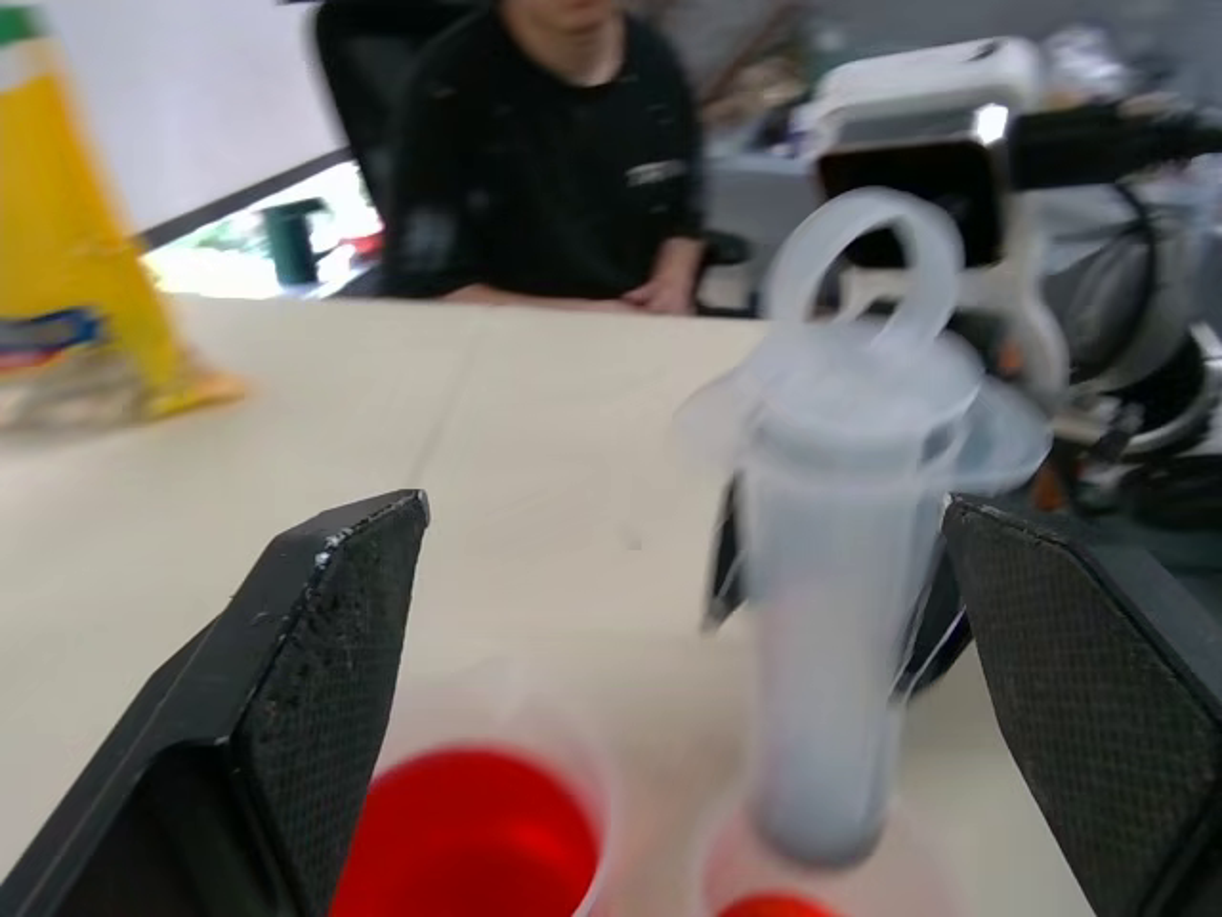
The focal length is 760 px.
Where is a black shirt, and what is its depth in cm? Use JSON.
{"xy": [541, 186], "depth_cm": 88.9}
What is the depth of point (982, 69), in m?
0.153
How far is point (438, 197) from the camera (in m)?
0.866
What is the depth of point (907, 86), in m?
0.160
